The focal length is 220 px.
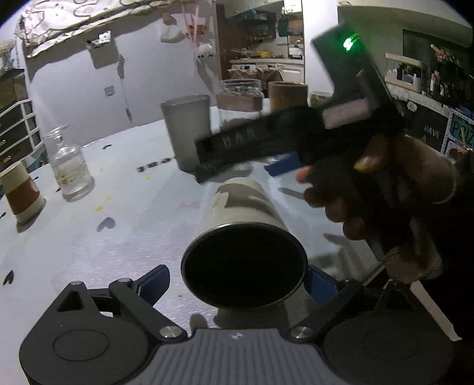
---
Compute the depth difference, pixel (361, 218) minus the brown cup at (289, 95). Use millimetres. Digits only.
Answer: -187
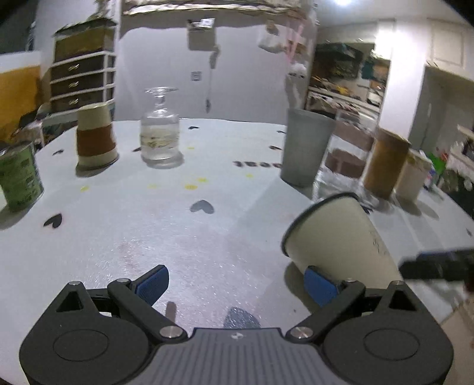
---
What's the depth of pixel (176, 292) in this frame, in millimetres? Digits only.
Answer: 163
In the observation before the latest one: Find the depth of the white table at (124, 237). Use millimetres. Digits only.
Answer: 235
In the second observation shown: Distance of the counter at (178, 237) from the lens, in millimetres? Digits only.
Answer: 214
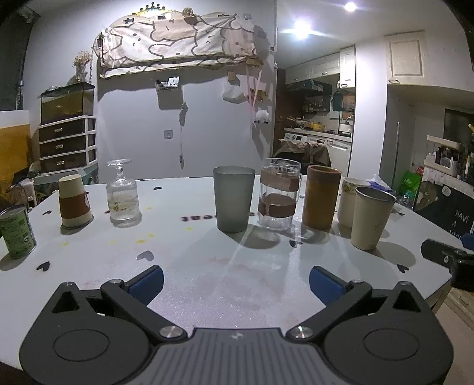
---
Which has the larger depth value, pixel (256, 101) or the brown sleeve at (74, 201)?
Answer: pixel (256, 101)
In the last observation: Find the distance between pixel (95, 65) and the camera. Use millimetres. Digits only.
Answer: 895
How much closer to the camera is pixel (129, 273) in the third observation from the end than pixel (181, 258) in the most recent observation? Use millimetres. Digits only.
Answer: 130
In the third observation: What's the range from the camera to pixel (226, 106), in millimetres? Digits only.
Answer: 1230
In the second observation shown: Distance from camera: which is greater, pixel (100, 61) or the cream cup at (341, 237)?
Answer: pixel (100, 61)
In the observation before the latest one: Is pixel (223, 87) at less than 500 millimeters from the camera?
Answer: Nope
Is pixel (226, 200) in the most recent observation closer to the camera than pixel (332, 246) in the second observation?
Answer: Nope
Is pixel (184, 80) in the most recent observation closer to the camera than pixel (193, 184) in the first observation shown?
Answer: Nope
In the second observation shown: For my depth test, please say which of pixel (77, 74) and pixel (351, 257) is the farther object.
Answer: pixel (77, 74)
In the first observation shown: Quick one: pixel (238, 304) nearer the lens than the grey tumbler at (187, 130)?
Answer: Yep
